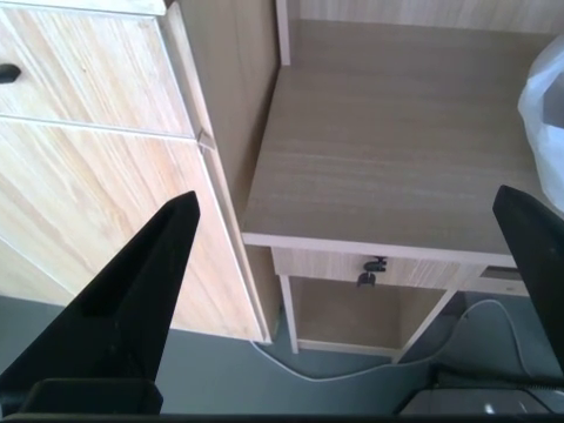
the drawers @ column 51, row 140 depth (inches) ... 18
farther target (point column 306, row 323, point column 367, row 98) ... point column 306, row 323
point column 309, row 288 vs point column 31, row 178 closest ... point column 31, row 178
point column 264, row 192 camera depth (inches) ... 20
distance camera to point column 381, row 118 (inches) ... 23
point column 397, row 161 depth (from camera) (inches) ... 21
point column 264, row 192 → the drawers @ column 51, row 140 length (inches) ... 10
